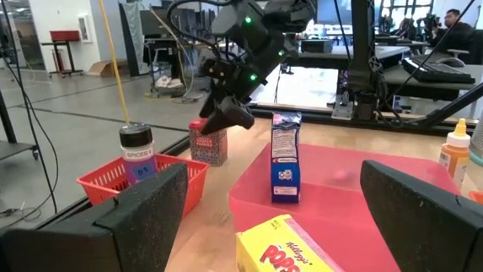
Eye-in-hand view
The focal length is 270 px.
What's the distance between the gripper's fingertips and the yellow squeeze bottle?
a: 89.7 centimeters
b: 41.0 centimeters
b

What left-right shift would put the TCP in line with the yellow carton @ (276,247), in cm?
0.6 centimeters to the right.

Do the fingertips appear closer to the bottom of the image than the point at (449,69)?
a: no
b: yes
b

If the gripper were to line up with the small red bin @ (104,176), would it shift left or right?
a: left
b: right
a

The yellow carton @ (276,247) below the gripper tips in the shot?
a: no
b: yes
b

